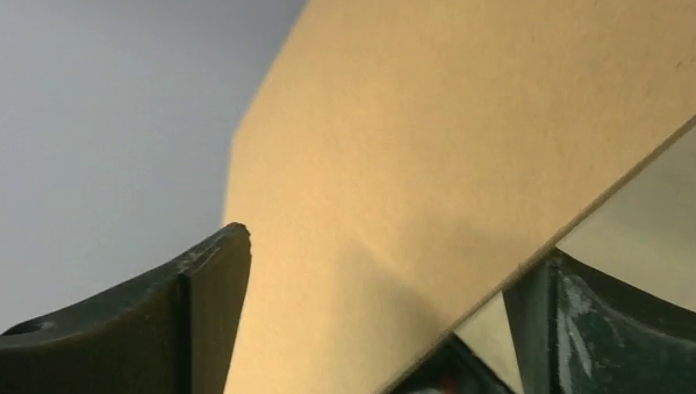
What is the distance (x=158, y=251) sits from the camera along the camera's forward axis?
804 millimetres

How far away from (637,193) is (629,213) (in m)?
0.017

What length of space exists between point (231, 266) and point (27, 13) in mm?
690

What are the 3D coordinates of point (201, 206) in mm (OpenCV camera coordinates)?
(-227, 14, 805)

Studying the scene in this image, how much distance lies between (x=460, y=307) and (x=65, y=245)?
2.490 ft

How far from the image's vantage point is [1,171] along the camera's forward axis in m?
0.697

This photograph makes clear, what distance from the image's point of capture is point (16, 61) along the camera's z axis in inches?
26.12

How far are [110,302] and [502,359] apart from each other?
1.636 feet

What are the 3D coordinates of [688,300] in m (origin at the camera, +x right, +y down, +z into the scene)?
(0.221, 0.067, 0.314)

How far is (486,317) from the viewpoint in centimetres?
53.9

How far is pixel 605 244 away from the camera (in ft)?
1.217

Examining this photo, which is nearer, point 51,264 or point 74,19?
point 74,19

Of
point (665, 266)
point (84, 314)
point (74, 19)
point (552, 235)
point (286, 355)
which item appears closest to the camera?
point (84, 314)

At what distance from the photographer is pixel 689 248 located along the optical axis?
308mm

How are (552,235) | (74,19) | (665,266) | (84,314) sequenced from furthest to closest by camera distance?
(74,19), (665,266), (552,235), (84,314)

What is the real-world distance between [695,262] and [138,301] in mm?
335

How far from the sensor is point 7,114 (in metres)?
0.679

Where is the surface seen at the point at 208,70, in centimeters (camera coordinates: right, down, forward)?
(-20.3, -18.6, 74.7)

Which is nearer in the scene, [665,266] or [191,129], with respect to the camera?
[665,266]

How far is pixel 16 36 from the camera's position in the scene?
656 mm

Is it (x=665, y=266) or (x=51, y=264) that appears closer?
(x=665, y=266)

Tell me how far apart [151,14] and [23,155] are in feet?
0.838

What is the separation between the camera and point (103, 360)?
0.072 m
